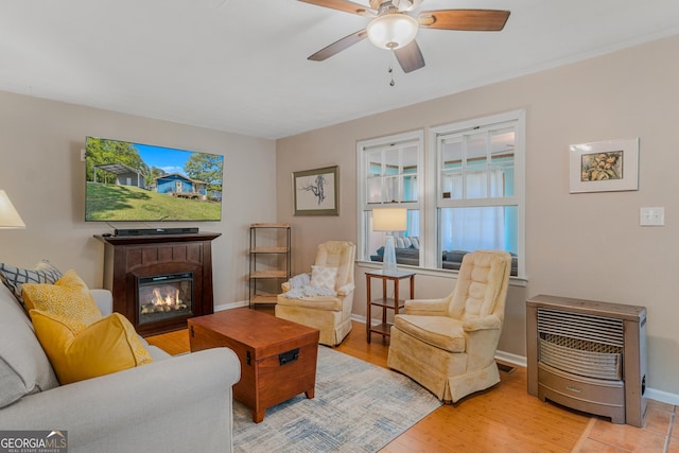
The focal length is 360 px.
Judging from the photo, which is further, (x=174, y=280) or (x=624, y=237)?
(x=174, y=280)

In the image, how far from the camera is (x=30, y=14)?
2.14 meters

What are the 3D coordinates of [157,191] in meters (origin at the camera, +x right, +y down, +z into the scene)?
(-2.15, -0.41, 4.25)

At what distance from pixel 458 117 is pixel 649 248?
6.04 feet

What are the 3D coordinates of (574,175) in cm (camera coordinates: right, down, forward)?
(182, -39, 278)

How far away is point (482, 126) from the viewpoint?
3342mm

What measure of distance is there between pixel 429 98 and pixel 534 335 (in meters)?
2.40

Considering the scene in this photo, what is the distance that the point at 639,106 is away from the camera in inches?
98.7

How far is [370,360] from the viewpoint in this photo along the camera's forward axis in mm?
3188

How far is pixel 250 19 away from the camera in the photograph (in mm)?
2213

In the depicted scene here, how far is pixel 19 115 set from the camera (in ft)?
11.3

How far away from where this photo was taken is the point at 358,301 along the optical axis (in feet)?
14.3

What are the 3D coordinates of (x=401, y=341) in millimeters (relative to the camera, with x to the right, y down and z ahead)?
(498, 919, 2879)

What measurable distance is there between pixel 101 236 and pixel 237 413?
8.57ft

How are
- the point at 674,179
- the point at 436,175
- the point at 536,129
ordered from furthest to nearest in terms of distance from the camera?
the point at 436,175
the point at 536,129
the point at 674,179

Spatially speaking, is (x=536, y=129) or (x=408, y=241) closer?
(x=536, y=129)

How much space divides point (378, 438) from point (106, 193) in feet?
11.8

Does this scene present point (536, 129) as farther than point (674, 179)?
Yes

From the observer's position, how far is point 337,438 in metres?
2.04

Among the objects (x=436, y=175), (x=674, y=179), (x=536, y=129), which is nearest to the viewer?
(x=674, y=179)

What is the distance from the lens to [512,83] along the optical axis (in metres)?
3.10

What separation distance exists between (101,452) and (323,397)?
158 centimetres

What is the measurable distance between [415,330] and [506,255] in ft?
3.05
